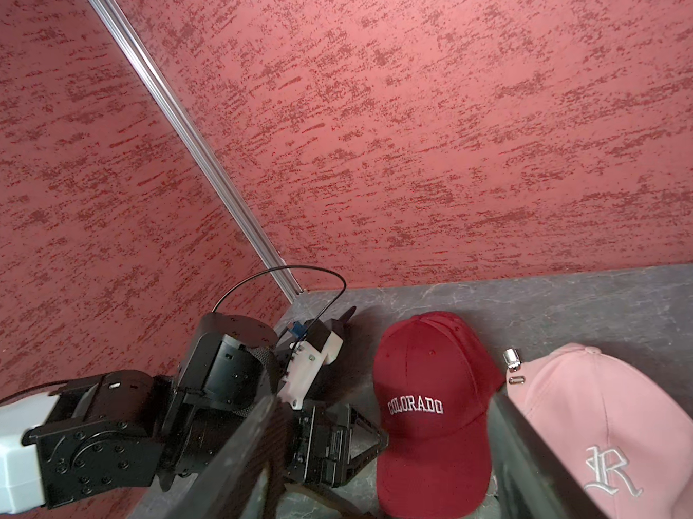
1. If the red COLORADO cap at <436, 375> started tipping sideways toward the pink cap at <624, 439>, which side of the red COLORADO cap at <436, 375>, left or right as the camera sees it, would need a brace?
right
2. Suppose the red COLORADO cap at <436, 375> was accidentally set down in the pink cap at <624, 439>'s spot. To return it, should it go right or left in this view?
left
